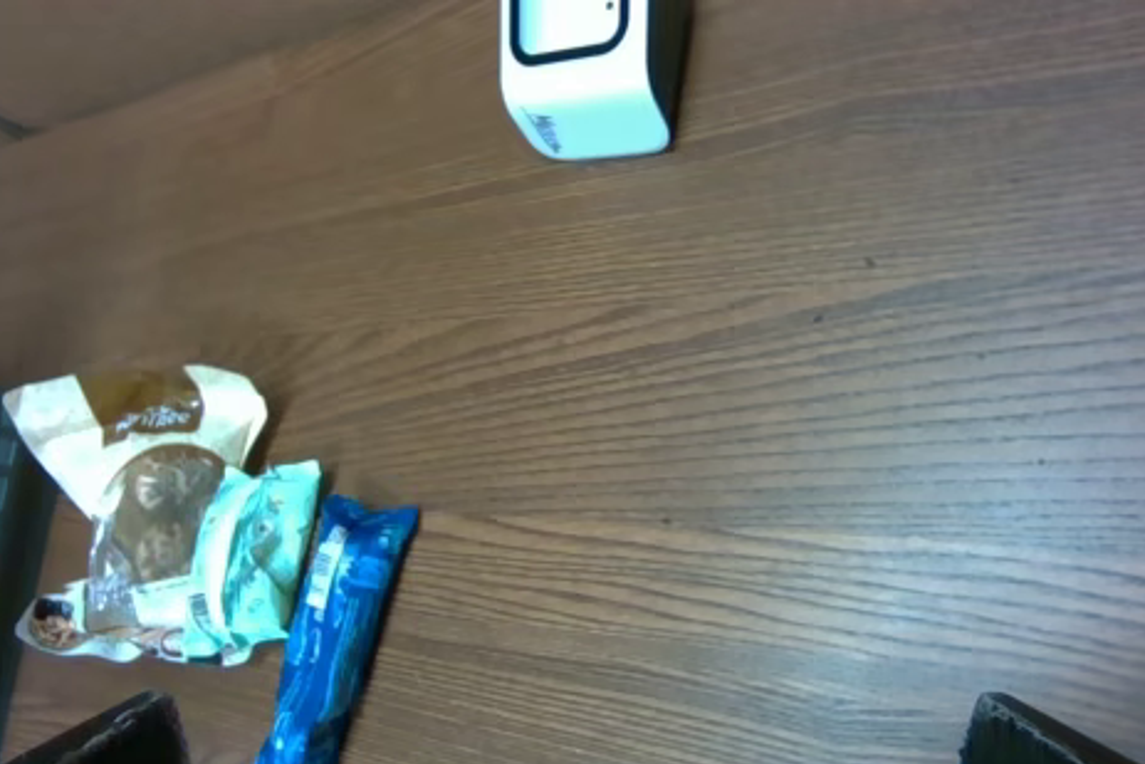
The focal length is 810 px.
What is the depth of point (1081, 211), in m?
0.344
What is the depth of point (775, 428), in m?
0.391
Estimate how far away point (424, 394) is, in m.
0.504
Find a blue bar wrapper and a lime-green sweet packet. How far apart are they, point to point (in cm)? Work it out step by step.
Blue bar wrapper: at (347, 582), depth ≈ 46.0 cm
Lime-green sweet packet: at (206, 626), depth ≈ 48.7 cm
Offset in the image plane ≈ 9.9 cm
Depth offset = 48.7 − 46.0 = 2.7 cm
Distance = √(offset in the image plane² + depth offset²) = √(9.9² + 2.7²) = 10.3 cm
